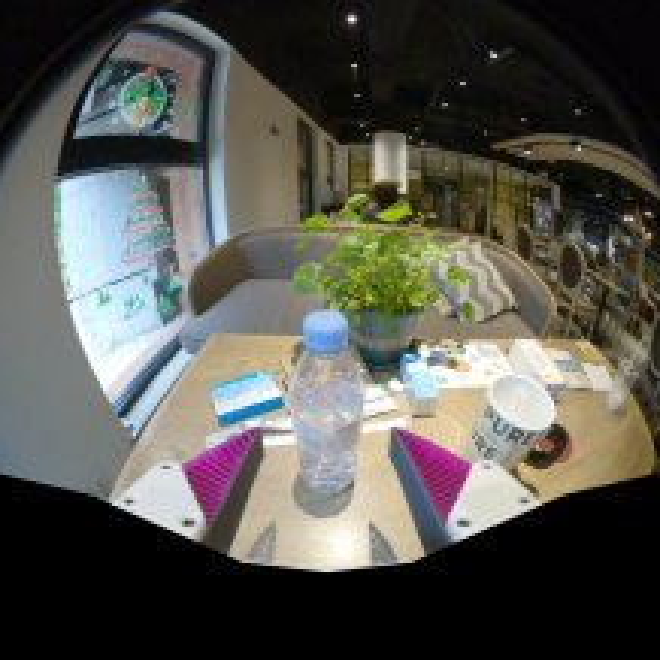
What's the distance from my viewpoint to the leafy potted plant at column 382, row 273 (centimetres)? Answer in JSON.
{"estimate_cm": 39.8}
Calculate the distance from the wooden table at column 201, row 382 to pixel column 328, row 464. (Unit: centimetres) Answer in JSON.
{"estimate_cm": 32.7}
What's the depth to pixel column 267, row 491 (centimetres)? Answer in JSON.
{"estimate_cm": 26.7}
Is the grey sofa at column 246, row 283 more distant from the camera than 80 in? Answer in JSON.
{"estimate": false}
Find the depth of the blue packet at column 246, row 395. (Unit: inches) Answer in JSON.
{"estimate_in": 15.1}
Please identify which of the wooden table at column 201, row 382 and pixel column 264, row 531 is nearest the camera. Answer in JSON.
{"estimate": "pixel column 264, row 531"}
